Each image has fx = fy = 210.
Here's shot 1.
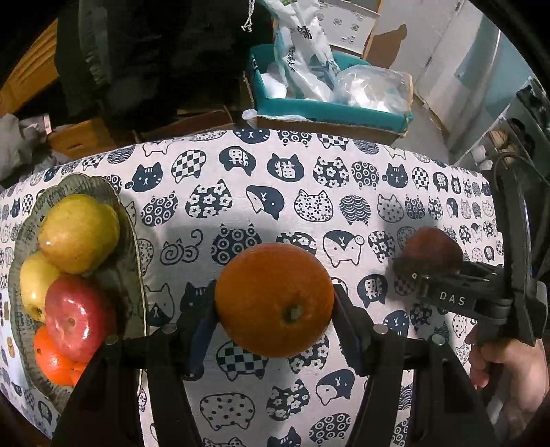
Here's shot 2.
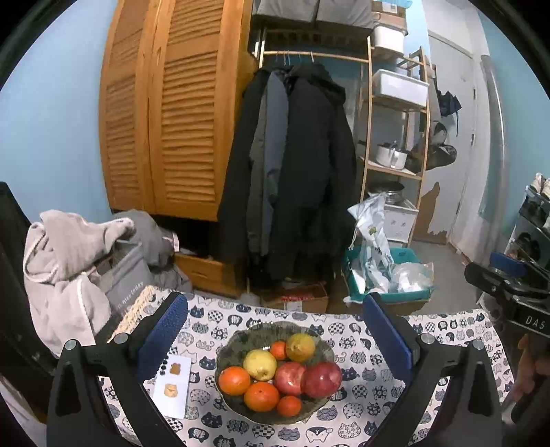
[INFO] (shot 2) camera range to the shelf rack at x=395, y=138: 37.3 inches
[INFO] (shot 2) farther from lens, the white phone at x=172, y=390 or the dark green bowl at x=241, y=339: the dark green bowl
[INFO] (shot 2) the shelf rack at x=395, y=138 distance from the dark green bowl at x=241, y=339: 47.0 inches
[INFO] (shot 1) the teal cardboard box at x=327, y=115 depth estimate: 13.2 inches
